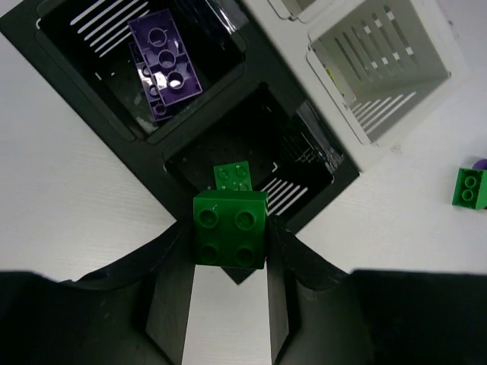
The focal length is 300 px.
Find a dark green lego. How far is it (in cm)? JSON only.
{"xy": [228, 217], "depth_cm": 12.8}
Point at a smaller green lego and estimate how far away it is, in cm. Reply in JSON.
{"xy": [233, 176], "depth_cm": 25.9}
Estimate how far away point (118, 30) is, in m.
0.208
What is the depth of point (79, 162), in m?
0.273
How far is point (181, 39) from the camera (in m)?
0.217
